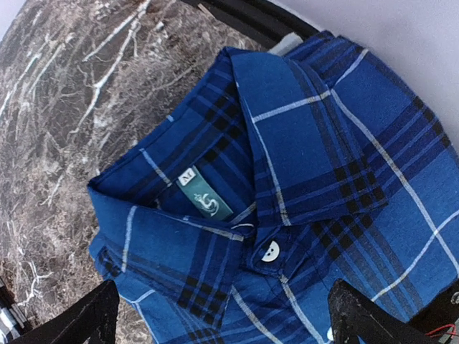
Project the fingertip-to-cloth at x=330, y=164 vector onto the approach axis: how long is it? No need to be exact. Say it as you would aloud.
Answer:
five centimetres
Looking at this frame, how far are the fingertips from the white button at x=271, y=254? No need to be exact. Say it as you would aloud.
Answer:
five centimetres
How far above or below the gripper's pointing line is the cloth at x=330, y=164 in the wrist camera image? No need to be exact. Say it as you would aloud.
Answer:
up: four centimetres
